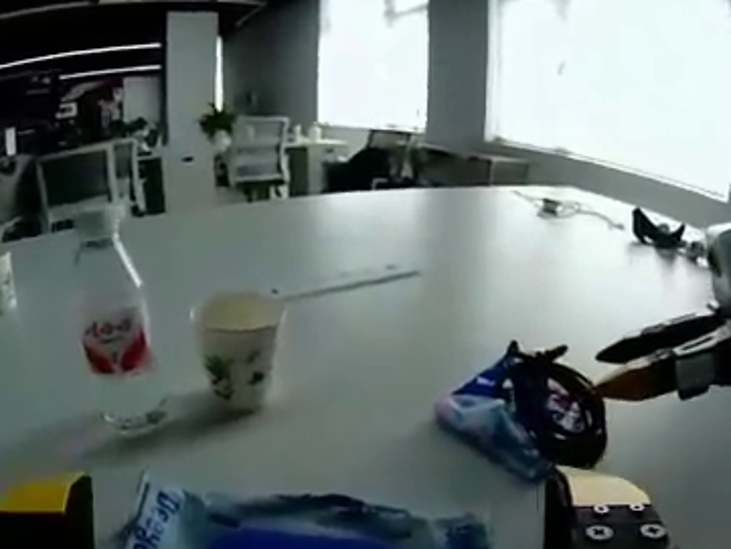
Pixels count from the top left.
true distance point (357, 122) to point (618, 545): 417.8 centimetres.
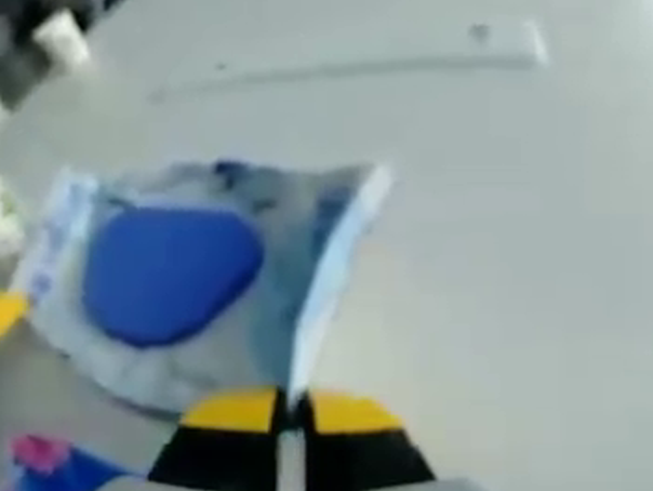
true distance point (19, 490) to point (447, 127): 27.7 centimetres.
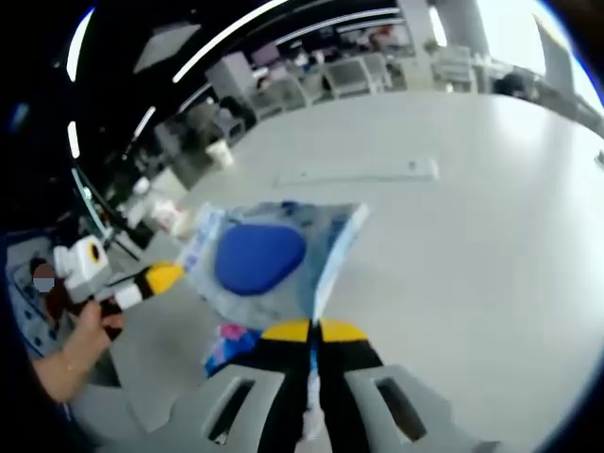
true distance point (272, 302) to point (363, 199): 19.2 centimetres.
